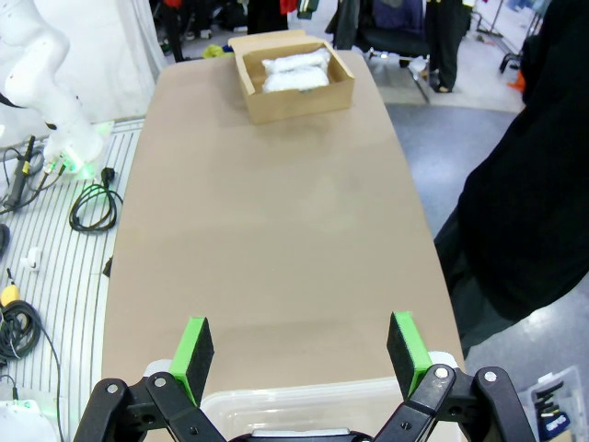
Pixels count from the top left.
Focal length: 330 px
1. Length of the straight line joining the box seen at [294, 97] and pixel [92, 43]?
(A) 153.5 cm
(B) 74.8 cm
A
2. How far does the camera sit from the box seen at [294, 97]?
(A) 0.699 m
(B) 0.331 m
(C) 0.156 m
A
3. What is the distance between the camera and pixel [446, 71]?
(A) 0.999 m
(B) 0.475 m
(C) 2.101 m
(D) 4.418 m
C
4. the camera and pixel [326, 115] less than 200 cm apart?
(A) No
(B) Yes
B
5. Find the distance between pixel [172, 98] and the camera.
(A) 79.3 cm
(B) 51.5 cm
A
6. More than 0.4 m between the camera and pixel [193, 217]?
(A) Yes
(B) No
A
